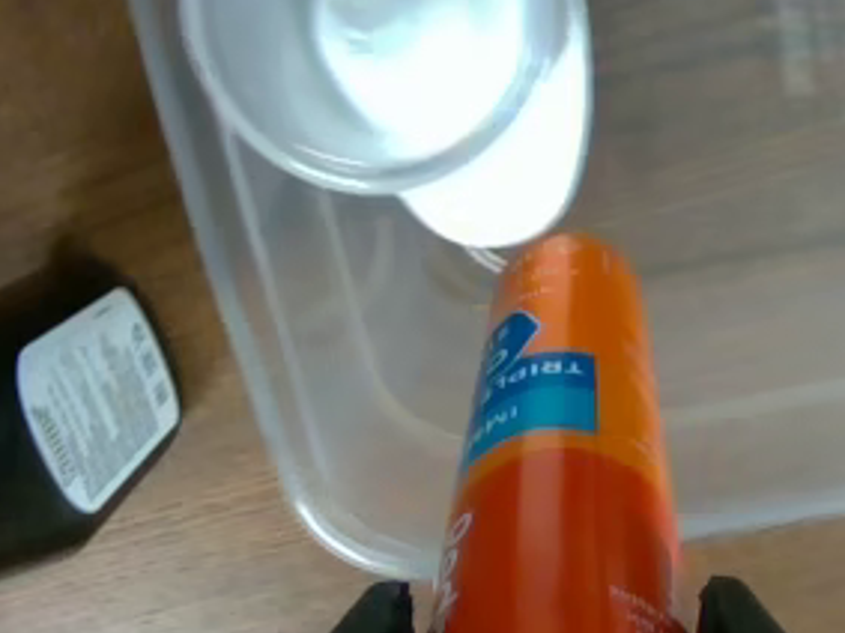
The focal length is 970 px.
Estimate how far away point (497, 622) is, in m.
0.083
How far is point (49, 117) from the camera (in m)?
0.223
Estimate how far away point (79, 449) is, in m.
0.186
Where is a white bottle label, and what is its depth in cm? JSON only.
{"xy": [91, 374], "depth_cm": 19.7}
